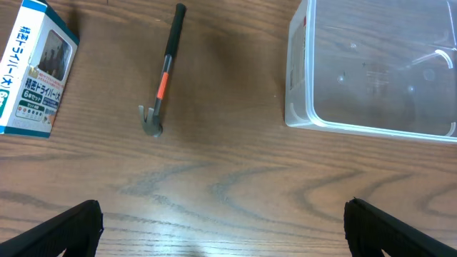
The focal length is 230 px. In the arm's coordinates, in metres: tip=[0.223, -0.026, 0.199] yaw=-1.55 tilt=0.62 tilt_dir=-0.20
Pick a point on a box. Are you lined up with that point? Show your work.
Box: pixel (41, 46)
Where the gripper would land if lowered straight down: (204, 178)
Offset right in the picture: about -0.171 m
Offset up in the picture: about 0.136 m
Picture right, in the arm's axes = (cos(yaw), sin(yaw)) = (cos(-1.55), sin(-1.55)) = (0.021, -1.000)
Picture up, in the arm's axes = (-sin(yaw), cos(yaw)) = (1.000, 0.021)
Move = offset right * picture right + offset up * picture up = -0.171 * (0.021, -1.000) + 0.136 * (1.000, 0.021) = (0.132, 0.174) m
Target = tip + move = (0.223, -0.026) + (0.132, 0.174) = (0.355, 0.148) m
Length of the move = sqrt(0.132^2 + 0.174^2) = 0.218 m
Lined up (within 0.02 m)? 0.218 >= 0.02, so no
